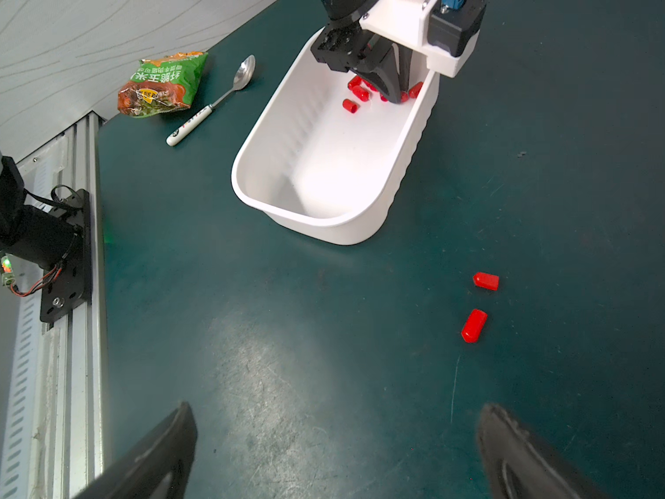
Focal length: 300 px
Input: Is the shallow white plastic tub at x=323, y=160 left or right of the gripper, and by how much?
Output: 0.5 inches left
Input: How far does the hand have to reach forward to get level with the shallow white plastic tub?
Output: roughly 12.5 inches
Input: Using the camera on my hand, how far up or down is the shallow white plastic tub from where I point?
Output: 1.0 inches up
